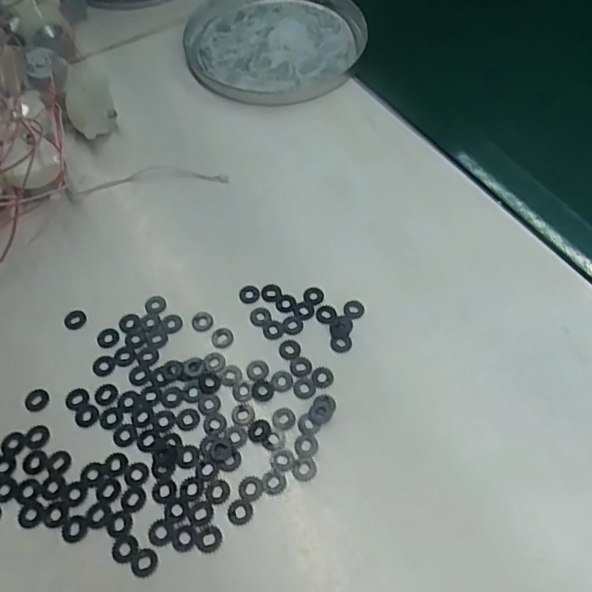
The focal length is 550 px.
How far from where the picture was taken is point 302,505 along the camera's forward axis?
0.240 meters

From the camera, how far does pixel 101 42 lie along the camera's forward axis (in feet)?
1.342

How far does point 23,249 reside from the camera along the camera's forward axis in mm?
309

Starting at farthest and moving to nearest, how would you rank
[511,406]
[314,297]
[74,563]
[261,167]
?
[261,167] > [314,297] > [511,406] > [74,563]

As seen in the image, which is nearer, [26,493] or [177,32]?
[26,493]

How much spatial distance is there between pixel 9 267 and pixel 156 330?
3.63 inches

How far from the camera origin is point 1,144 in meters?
0.316

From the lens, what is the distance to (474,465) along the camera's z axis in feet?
0.813

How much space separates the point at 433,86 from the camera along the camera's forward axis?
490mm

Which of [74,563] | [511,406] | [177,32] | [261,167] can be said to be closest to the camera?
[74,563]

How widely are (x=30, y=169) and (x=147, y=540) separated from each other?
0.675ft

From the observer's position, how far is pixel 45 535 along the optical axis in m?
0.236

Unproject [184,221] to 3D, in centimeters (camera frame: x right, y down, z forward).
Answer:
(-6.4, -4.3, 31.9)

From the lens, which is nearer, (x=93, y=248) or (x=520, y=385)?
(x=520, y=385)

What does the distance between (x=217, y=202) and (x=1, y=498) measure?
7.22 inches

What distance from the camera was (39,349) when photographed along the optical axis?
27.8cm

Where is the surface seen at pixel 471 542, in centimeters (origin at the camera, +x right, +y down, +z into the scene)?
(7.3, 10.3, 23.3)

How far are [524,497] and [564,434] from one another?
0.116 feet

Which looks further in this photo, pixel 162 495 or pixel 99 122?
pixel 99 122

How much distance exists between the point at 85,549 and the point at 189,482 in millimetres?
48

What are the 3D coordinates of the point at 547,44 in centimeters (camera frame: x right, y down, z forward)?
(23.9, -23.9, 51.1)

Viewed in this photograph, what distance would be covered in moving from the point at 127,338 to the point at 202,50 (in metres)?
0.232

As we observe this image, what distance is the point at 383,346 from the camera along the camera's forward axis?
0.277 metres
